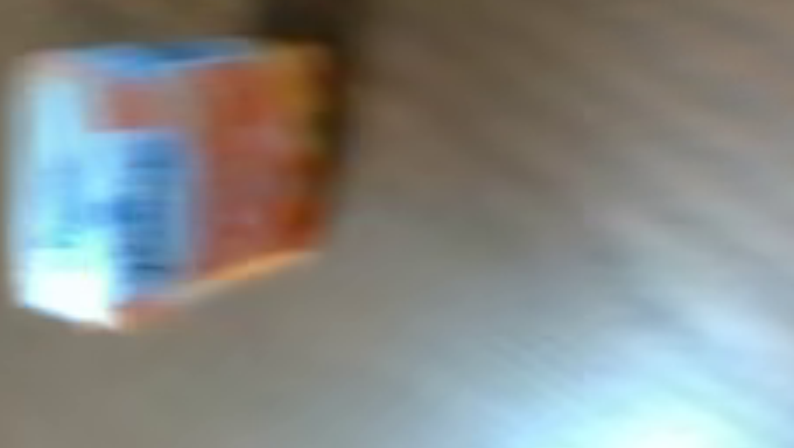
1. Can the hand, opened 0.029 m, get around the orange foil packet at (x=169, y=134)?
no
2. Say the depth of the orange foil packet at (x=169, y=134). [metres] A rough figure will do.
0.23 m
